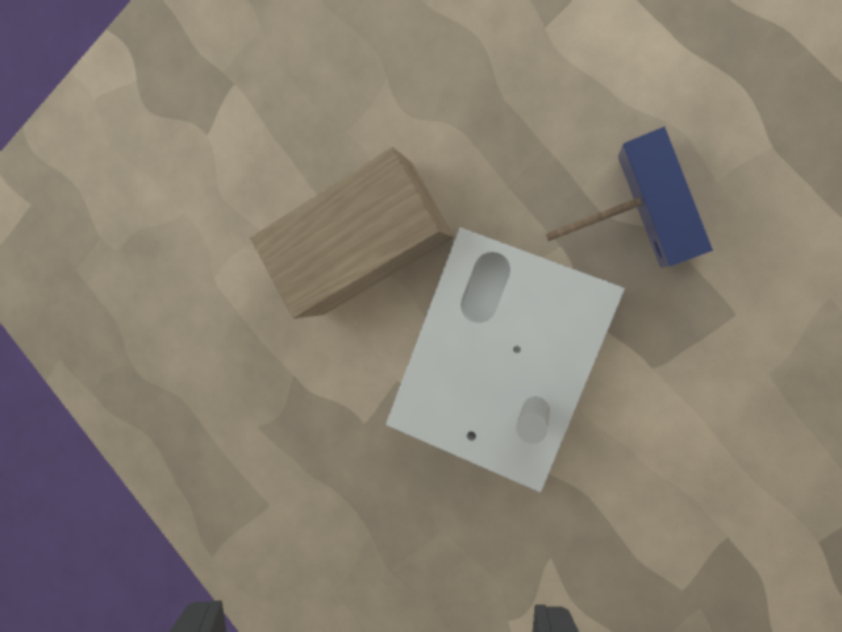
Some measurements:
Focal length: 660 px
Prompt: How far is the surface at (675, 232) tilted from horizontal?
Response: 0 degrees.

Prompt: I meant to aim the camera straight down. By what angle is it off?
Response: 13 degrees.

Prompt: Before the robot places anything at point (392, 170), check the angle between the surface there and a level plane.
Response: 0 degrees.

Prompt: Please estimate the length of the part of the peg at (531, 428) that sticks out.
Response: 5 cm.

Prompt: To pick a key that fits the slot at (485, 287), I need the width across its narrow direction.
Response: 2 cm.

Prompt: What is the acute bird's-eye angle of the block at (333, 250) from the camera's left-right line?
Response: 30 degrees.

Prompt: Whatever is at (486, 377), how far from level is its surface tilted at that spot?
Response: 0 degrees.

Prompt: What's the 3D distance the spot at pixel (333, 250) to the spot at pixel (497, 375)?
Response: 13 cm.

